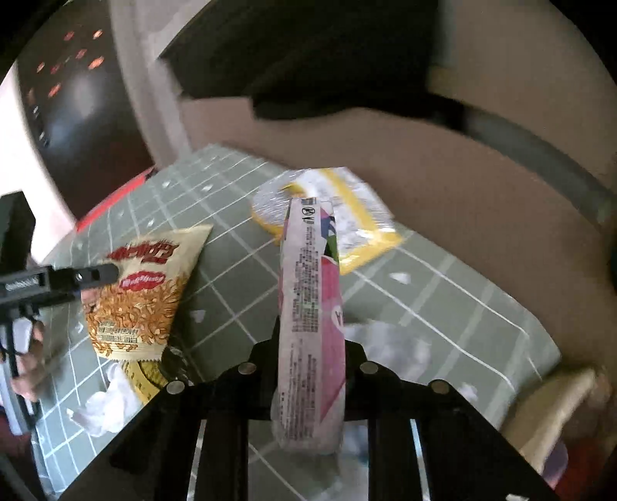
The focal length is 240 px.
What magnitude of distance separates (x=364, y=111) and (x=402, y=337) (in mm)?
192

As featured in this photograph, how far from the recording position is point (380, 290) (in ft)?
0.59

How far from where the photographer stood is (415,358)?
0.455 ft

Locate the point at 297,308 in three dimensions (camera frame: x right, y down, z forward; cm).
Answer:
(-0.4, 1.7, 8.3)

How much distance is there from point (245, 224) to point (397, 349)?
0.635ft

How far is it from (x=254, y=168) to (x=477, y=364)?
35.8 centimetres

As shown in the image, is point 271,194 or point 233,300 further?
point 271,194

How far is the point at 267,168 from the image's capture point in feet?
1.08

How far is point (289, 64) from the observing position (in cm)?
17.9

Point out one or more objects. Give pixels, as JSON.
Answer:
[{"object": "snack bag", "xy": [142, 292]}]

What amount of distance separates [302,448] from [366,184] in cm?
23.4

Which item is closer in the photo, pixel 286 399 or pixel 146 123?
pixel 286 399

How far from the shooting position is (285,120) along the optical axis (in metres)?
0.26

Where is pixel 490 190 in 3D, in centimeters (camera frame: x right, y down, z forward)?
(13.7, -5.3, 13.3)

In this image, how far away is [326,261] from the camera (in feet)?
0.31

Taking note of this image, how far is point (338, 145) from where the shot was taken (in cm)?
23.2

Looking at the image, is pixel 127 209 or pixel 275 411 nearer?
pixel 275 411

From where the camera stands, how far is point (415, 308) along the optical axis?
0.17 m
